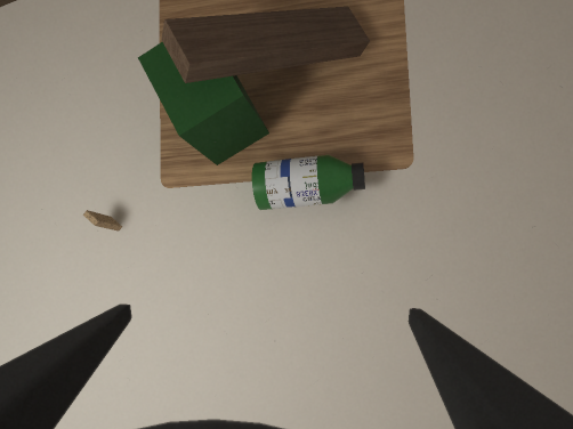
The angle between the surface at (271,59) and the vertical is 1°.
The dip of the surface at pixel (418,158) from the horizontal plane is 1°.
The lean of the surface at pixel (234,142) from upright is 0°.
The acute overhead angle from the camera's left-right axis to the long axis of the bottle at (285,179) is 3°.
